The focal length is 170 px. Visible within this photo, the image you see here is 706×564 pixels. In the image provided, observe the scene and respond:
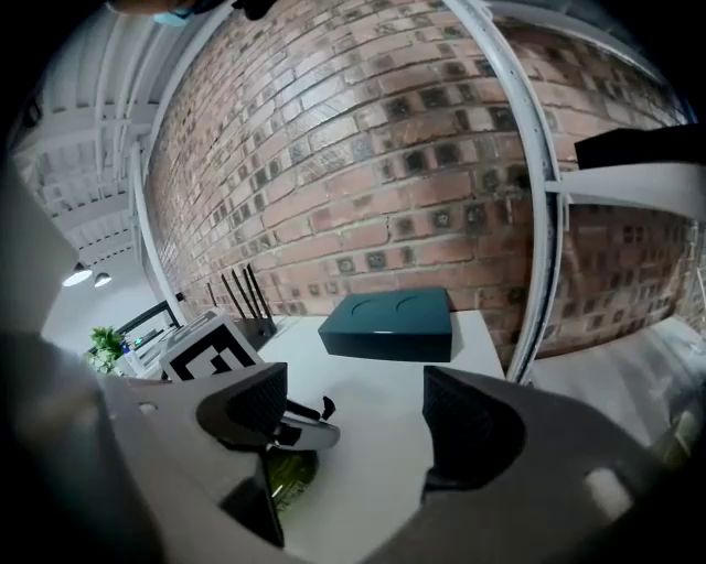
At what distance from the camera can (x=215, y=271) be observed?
2.265ft

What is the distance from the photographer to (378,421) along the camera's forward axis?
0.614 ft

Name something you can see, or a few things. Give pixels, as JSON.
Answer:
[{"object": "bottle", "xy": [289, 477]}]

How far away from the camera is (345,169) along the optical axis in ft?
1.028

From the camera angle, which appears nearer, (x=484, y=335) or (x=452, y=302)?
(x=484, y=335)

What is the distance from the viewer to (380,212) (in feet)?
1.074

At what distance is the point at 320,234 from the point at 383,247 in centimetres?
15.9

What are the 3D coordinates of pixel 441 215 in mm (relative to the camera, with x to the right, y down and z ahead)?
(168, -130, 286)

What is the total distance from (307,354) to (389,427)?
246 mm

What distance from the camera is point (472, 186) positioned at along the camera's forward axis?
24.3 centimetres

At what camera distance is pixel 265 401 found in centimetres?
6.1

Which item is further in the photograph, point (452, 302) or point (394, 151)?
point (452, 302)

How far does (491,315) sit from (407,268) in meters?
0.231

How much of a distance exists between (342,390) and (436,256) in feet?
1.018

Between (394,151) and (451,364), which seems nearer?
(451,364)

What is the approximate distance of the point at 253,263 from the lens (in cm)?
54.5

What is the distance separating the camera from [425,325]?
0.246 meters

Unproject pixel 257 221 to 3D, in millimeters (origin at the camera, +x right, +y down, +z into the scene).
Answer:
(-302, -190, 462)
